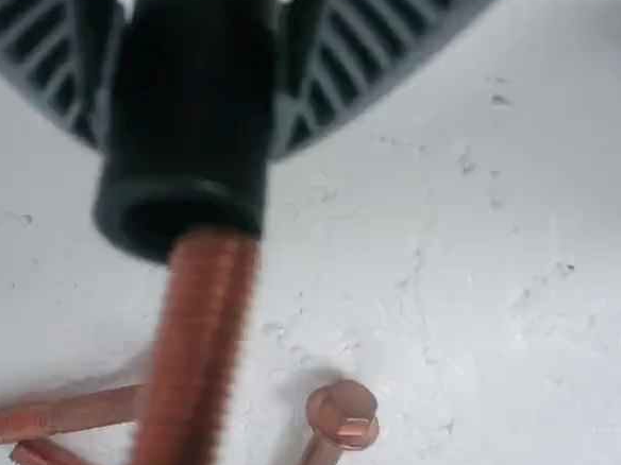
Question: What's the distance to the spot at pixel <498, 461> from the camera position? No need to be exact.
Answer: 0.19 meters

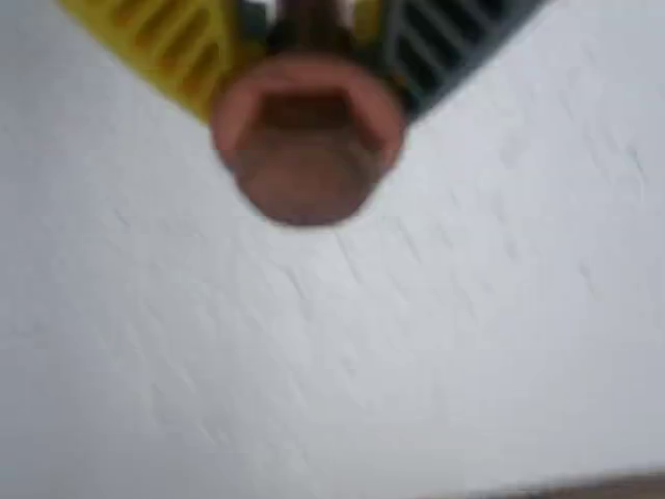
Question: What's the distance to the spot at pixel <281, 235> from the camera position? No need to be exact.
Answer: 0.28 meters

